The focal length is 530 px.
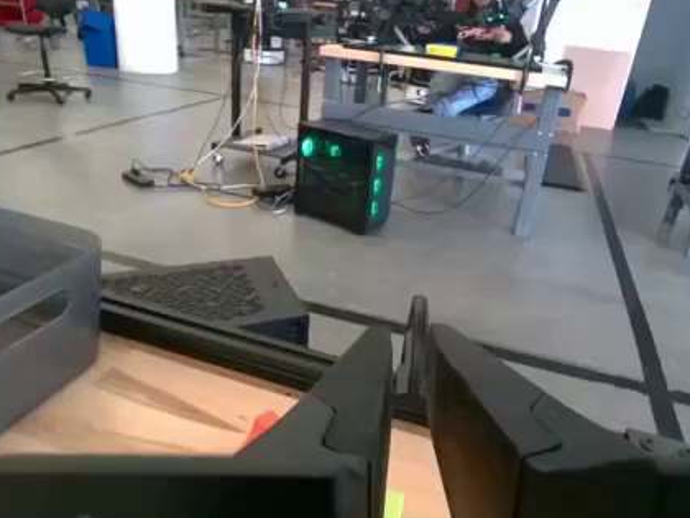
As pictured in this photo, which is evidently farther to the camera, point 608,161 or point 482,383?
point 608,161

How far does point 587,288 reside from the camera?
8.067ft

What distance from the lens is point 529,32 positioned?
2624 millimetres

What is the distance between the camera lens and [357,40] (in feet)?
8.493

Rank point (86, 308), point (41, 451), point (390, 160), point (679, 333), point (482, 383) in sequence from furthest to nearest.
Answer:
point (390, 160) → point (679, 333) → point (86, 308) → point (41, 451) → point (482, 383)

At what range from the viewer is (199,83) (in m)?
6.269

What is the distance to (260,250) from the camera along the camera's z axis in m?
2.552

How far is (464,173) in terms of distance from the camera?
13.215 feet

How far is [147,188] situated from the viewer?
320.6 centimetres

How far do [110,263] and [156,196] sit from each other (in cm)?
88.7

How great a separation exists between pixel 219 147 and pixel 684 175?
3228mm

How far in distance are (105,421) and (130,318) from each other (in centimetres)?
8.4

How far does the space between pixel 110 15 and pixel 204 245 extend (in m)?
5.196

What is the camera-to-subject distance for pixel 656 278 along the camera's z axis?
2.617 metres

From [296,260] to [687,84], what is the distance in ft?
17.680

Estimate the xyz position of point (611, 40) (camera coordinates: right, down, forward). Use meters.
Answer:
(2.762, -2.262, 5.384)

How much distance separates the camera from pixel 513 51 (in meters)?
2.524

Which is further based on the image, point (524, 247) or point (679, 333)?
point (524, 247)

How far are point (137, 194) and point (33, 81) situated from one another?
327.4 cm

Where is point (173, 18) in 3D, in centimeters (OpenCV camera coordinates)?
(-201.1, -281.4, 626.1)

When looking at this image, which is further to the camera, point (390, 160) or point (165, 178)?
point (165, 178)

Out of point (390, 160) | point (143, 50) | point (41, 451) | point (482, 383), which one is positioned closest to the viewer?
point (482, 383)

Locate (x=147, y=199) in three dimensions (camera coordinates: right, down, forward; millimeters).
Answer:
(-1120, -335, 3040)
